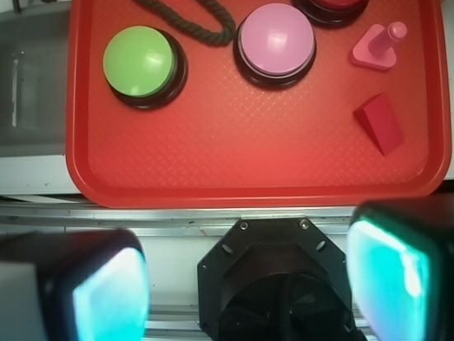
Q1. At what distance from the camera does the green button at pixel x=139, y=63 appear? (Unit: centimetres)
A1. 25.2 centimetres

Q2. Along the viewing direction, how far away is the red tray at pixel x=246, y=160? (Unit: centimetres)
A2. 28.4 centimetres

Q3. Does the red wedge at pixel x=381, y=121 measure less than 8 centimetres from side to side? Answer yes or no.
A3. Yes

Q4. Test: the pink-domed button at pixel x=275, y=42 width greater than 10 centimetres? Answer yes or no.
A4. No

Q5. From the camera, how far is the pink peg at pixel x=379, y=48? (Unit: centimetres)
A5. 26.6 centimetres

